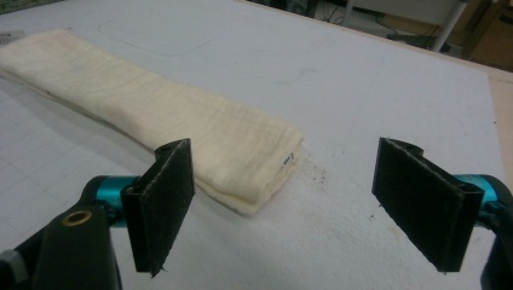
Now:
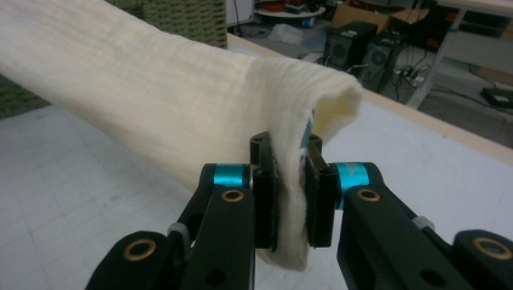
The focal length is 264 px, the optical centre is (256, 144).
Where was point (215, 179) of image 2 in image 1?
on the gripper
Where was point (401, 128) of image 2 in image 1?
[309, 28]
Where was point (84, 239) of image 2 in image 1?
[21, 120]
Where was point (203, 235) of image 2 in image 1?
on the gripper
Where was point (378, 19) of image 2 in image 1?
out of view
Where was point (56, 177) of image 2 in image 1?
out of view
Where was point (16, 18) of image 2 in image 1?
out of view
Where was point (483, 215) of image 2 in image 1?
[370, 71]
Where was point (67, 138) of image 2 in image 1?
out of view
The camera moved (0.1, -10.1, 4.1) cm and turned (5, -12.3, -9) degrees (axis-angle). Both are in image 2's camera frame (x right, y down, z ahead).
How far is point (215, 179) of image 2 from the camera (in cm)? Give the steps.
Same point in image 1: it moves with the camera, so can't triangulate
Depth ≈ 7.8 cm
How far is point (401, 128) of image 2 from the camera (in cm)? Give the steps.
Same point in image 1: (309, 28)
Lens distortion: small
Corrected for the turn = (309, 28) rotated by (-5, 12.3, 9) degrees = (386, 61)
Parallax in y = 61 - 128 = -67 px
Pixels from centre = 61 - 144 = -83 px
Depth = (focal length * move down - pixels from centre * move ahead) / parallax = (264 * (-10.1) - (-83) * 4.1) / (-67) = (-2666.4 - (-340.3)) / (-67) = -2326.1 / (-67) = 34.7 cm
